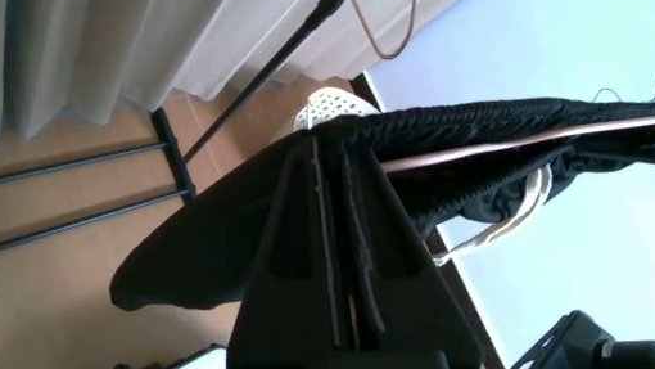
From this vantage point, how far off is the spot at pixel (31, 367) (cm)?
About 92.1 cm.
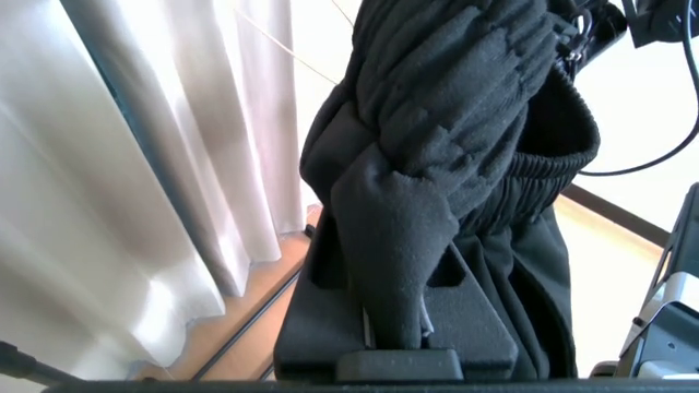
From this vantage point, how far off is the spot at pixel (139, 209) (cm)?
About 77.2 cm.
